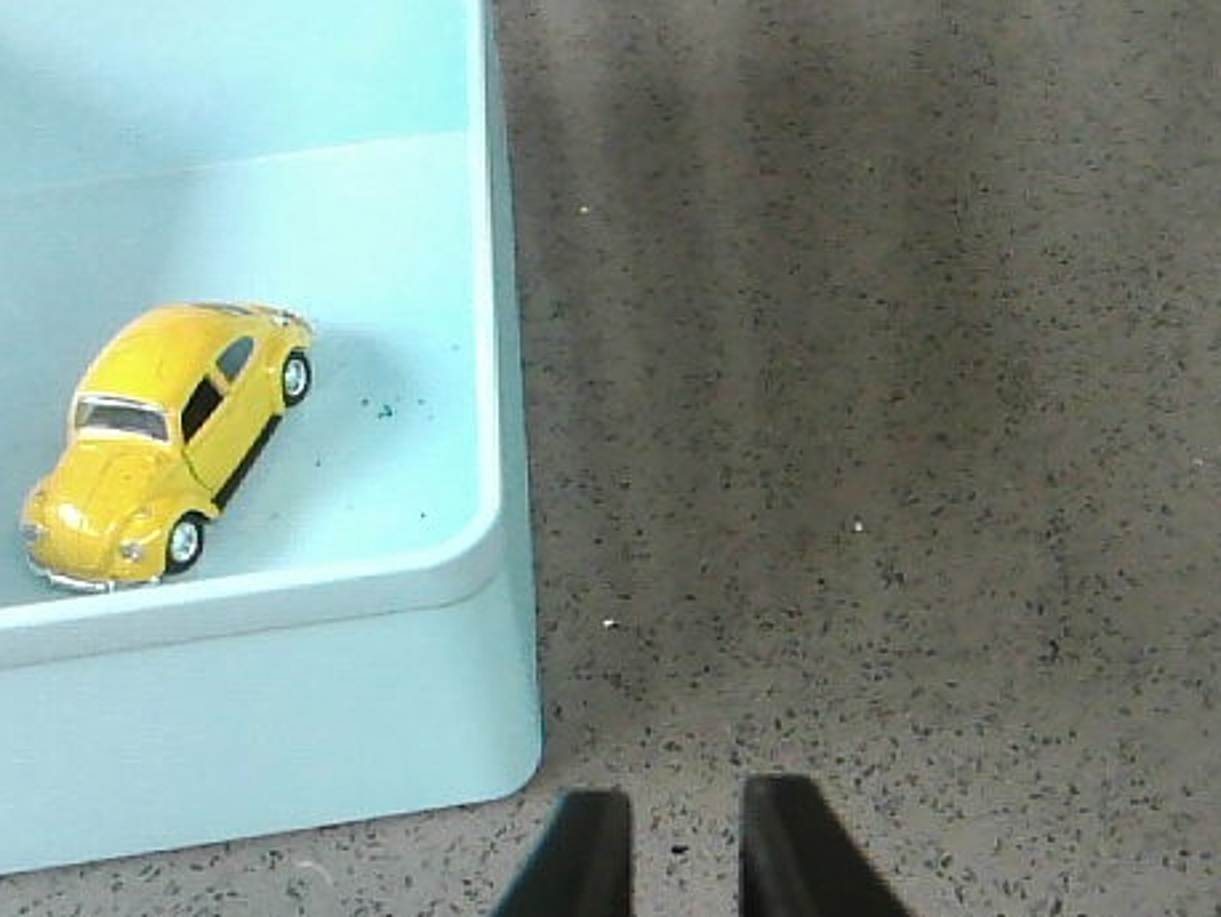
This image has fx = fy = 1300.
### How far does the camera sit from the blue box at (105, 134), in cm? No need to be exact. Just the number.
50

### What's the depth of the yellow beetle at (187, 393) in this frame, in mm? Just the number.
371

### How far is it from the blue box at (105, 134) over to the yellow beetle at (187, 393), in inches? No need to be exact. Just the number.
7

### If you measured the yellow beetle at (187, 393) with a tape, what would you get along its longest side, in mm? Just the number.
97

